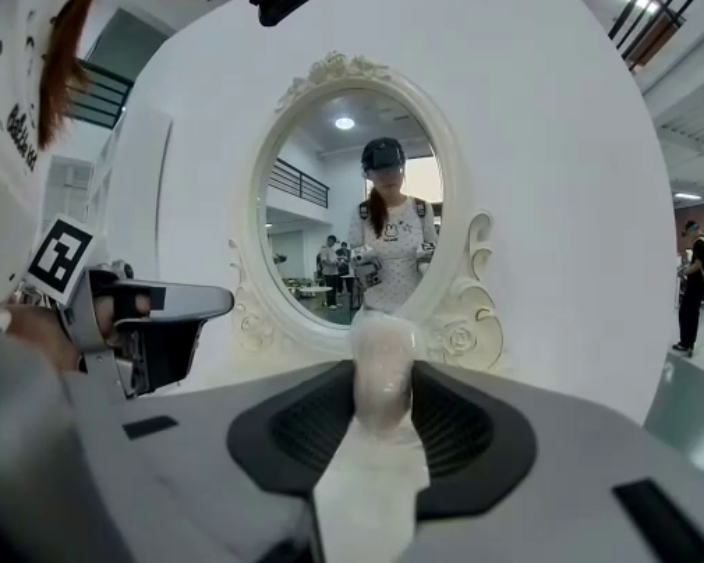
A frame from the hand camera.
the point at 293,296 distance from viewpoint = 52 centimeters
straight-line distance the point at 445,273 to the point at 431,220 = 11 centimeters
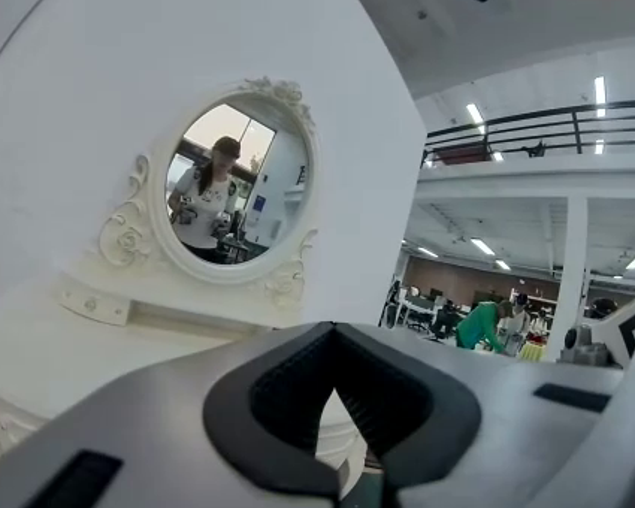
the point at 380,186 distance from viewpoint = 102 centimeters
straight-line distance the point at 532,184 to the point at 498,109 = 332 centimeters
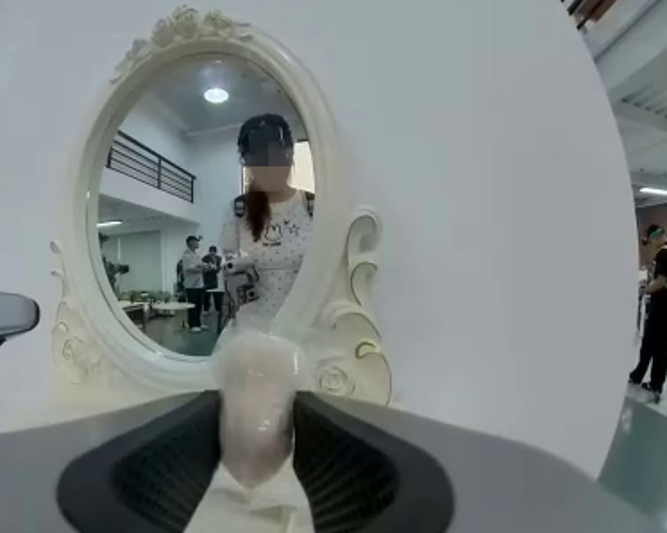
the point at 371,104 distance from viewpoint = 38 centimeters
straight-line distance the point at 204,160 to the point at 451,83 = 43 centimeters
